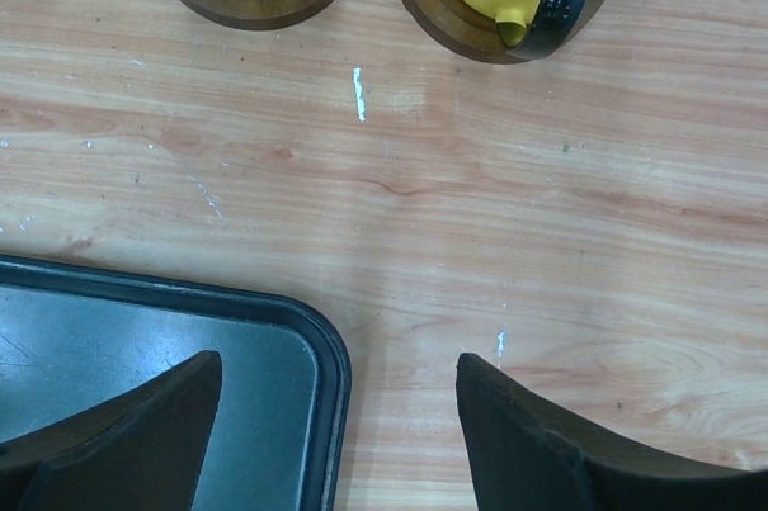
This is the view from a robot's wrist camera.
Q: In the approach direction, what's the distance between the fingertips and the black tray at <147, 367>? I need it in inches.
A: 1.9 inches ahead.
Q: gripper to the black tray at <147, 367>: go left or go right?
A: I'm going with left.
